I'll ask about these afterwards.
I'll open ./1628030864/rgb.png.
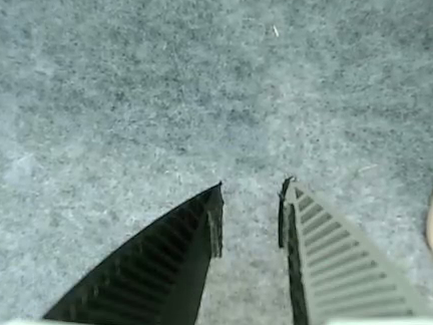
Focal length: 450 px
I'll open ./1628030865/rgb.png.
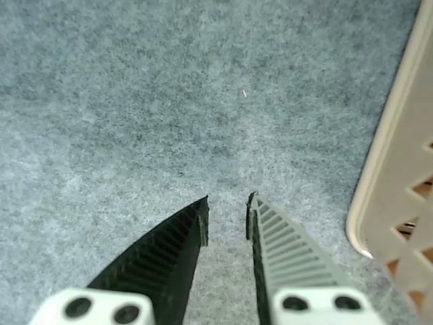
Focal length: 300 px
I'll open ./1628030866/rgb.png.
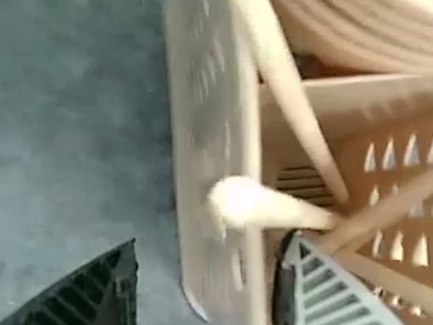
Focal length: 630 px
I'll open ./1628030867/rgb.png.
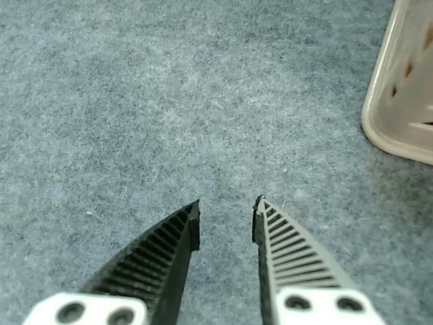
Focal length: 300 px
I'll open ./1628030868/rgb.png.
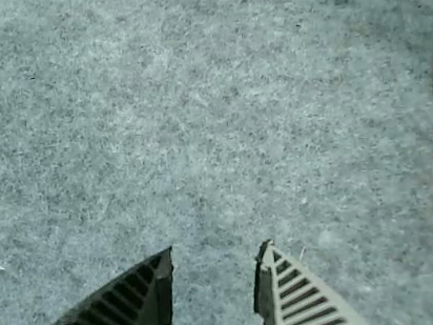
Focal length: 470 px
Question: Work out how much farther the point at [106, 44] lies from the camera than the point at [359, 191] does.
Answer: 3.2cm

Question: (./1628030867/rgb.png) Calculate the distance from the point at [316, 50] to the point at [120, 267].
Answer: 14.2cm

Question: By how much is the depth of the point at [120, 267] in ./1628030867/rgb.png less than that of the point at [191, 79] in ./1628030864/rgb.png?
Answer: 4.1cm

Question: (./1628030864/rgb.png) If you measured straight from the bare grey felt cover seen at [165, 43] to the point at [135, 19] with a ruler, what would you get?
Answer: 1.0cm

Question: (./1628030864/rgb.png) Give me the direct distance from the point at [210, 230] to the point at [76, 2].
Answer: 7.1cm

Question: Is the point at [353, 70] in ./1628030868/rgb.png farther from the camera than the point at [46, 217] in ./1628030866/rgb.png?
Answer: no

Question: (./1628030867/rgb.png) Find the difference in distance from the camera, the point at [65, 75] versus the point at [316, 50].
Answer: 2.7cm

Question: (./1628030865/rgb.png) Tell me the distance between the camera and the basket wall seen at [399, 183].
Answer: 10.7cm

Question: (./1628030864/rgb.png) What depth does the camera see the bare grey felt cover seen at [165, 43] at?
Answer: 12.3cm

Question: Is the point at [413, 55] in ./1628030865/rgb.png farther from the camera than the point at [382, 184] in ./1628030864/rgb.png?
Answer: no

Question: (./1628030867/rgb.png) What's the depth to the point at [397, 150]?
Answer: 14.0cm

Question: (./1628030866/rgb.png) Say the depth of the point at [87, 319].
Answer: 10.8cm

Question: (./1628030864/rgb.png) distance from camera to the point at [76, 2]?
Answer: 12.1cm

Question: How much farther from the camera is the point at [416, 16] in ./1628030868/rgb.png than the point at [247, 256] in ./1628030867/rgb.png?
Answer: 2.5cm

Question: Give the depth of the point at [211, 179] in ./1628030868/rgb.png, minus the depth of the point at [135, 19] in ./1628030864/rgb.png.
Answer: 3.4cm

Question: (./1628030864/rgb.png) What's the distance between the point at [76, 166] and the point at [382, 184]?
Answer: 9.1cm

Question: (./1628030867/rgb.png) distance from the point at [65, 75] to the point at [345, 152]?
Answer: 16.8cm

